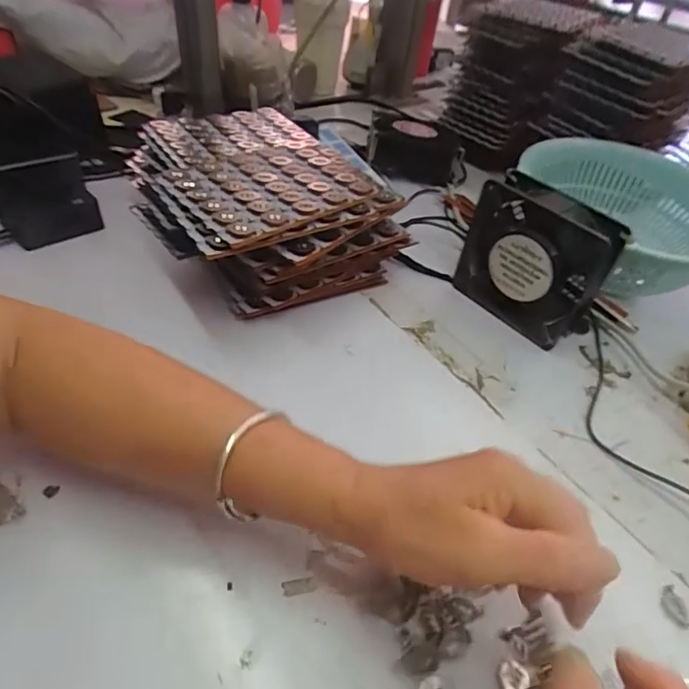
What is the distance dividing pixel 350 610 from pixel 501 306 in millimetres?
318

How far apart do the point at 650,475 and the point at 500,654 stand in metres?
0.18

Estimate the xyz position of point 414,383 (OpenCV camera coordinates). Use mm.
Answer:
(59, 33, 419)

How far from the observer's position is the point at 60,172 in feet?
1.60

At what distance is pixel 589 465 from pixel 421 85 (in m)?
0.85

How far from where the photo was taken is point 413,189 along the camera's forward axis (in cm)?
64.4

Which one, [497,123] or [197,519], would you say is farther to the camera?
[497,123]

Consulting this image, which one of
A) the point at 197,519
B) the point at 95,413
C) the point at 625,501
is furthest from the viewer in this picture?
the point at 625,501

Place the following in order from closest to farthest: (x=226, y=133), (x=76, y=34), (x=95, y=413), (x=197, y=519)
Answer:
(x=95, y=413) < (x=197, y=519) < (x=226, y=133) < (x=76, y=34)

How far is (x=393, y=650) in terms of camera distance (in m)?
0.27

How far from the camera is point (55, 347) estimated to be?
9.91 inches

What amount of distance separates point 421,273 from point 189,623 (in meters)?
0.37

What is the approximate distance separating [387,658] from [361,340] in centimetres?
24.5

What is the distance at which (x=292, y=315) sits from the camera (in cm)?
44.8

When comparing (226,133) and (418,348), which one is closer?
(418,348)

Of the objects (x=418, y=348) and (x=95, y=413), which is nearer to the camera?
(x=95, y=413)

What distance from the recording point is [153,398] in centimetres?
26.4

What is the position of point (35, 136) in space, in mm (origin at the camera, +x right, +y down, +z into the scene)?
(-314, -212, 504)

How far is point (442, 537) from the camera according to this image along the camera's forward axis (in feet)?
0.68

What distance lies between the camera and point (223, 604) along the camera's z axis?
0.890 feet

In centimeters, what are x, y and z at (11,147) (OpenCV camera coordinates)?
(-35.2, -20.9, 52.3)

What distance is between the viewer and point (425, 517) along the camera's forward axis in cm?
21.1

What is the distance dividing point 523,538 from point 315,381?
0.24 metres
